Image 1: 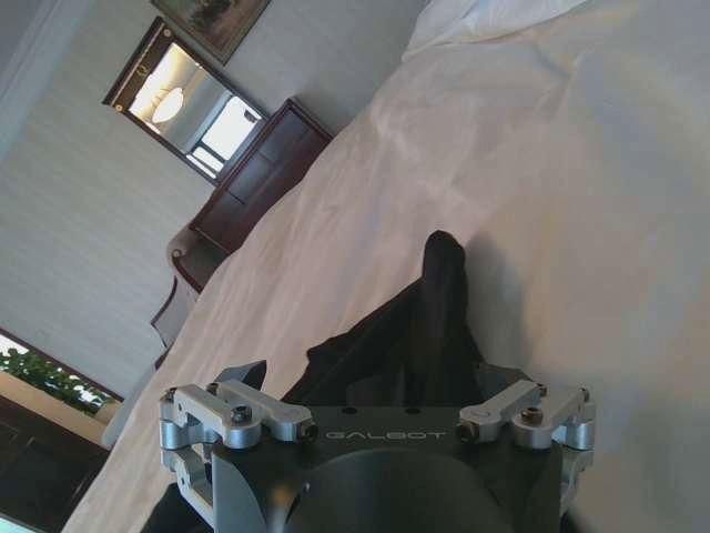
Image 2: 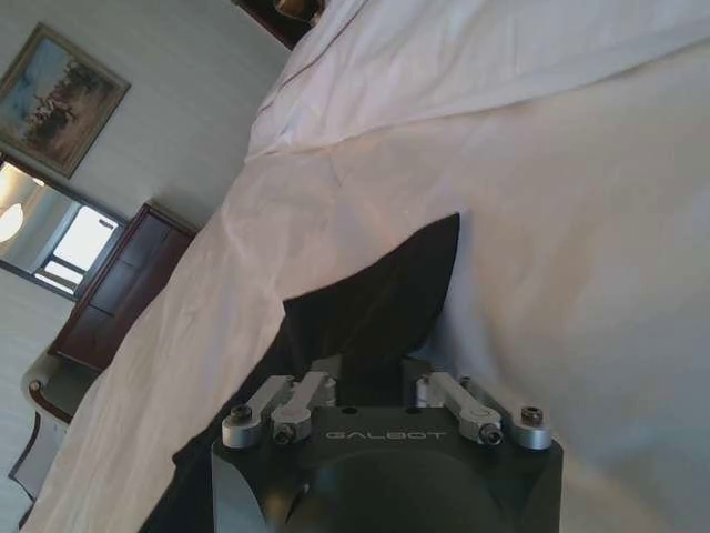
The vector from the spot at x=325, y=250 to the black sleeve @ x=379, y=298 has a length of 13.1 centimetres.
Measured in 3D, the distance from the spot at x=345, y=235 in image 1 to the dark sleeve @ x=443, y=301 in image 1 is 30.6 centimetres.
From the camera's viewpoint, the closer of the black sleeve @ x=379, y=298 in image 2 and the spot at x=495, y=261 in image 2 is the spot at x=495, y=261 in image 2.
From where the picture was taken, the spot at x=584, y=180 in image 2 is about 20.9 centimetres away.
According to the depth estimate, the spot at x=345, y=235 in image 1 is 56.2 centimetres from the camera.
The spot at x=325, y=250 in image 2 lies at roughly 39.7 centimetres from the camera.
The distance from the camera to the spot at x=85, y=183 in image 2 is 301.3 centimetres.
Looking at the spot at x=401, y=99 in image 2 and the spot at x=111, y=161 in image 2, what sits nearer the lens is the spot at x=401, y=99 in image 2.
